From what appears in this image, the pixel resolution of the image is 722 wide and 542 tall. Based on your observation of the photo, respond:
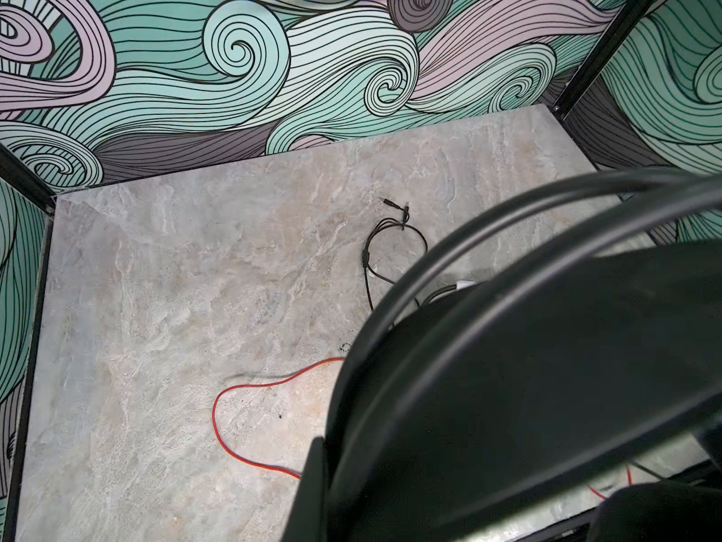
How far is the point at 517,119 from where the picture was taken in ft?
2.557

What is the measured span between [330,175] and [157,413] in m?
0.505

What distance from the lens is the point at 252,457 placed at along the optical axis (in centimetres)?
41.1

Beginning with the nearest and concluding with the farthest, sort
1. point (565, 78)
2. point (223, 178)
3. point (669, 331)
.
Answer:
point (669, 331)
point (223, 178)
point (565, 78)

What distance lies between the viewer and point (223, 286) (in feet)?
1.679

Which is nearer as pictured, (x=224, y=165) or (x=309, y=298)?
(x=309, y=298)

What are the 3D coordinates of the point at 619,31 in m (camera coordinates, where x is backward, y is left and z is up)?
(-0.700, -0.531, 0.463)

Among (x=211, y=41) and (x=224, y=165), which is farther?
(x=224, y=165)

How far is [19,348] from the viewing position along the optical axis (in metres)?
0.452

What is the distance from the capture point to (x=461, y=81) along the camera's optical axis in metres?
0.702

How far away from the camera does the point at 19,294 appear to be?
47.3 cm

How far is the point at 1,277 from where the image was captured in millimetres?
448

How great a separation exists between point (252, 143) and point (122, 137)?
23.9 cm

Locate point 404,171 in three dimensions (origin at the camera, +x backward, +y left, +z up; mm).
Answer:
(-671, -91, 198)

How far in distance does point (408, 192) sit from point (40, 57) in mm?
629

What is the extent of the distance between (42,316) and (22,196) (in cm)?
24.3

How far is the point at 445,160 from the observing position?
69.7cm

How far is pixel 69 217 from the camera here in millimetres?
532

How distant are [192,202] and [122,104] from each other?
0.183 meters

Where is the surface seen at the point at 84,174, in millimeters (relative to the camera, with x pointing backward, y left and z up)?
(-565, 559, 182)

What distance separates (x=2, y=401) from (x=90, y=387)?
13.9 cm

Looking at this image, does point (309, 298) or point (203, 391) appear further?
point (309, 298)

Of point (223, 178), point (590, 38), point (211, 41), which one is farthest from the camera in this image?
point (590, 38)
